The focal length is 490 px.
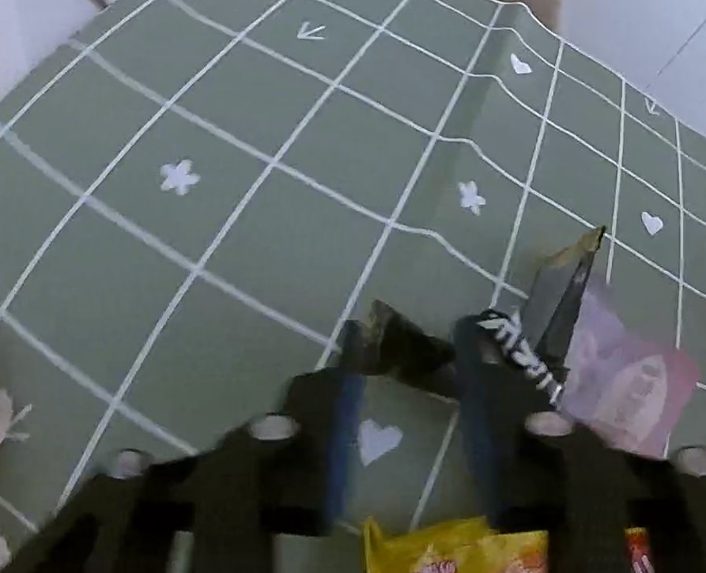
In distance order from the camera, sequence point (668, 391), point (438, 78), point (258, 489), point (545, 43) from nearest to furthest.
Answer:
point (258, 489)
point (668, 391)
point (438, 78)
point (545, 43)

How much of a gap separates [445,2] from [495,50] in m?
0.043

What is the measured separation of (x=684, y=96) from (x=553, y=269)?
3.217ft

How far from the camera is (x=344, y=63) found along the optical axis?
19.9 cm

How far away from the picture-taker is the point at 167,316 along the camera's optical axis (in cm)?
14.3

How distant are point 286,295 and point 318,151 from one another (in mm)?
59

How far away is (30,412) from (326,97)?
0.162m

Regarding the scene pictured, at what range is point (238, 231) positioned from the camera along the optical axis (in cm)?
15.9

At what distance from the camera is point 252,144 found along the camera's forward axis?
0.567ft

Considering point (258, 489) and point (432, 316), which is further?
point (432, 316)

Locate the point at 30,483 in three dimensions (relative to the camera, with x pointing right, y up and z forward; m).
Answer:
(-0.097, -0.062, 0.113)

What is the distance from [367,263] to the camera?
16.5 centimetres

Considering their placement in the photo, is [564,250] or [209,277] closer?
[209,277]

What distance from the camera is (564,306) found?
0.147 metres

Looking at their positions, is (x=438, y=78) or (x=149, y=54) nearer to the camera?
(x=149, y=54)

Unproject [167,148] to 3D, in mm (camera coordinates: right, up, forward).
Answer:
(-69, 48, 164)

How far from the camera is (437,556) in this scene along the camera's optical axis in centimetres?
11.8

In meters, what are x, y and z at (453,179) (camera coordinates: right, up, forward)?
(0.040, 0.042, 0.188)

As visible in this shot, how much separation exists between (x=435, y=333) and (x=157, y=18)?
0.596 feet

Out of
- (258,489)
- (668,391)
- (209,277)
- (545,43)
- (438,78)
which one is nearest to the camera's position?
(258,489)

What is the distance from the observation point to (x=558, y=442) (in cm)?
7.4

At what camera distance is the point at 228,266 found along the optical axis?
154mm
